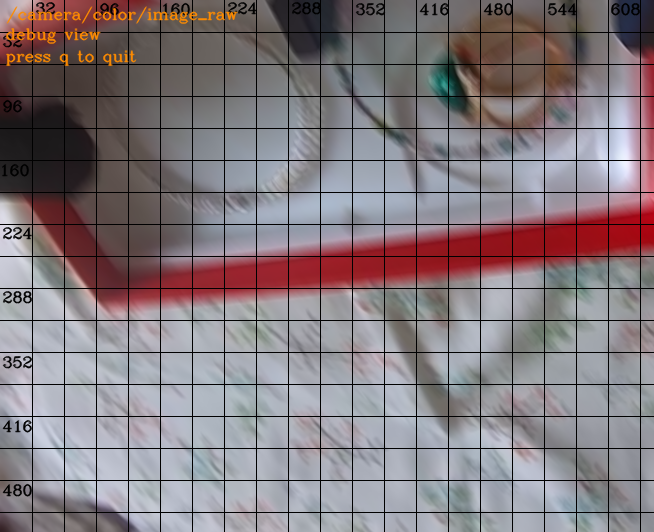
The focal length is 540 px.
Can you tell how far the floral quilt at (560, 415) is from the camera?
0.333 m
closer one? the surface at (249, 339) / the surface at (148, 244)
the surface at (148, 244)
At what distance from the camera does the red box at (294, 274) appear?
0.189 m
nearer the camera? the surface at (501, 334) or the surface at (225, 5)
the surface at (225, 5)
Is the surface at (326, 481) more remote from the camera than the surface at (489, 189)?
yes
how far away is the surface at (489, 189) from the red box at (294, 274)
0.061 m
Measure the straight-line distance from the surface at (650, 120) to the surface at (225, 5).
0.106 m
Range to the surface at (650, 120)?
0.135 m
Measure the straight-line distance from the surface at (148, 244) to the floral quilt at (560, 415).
0.239 m
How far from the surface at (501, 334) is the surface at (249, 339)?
0.115 m
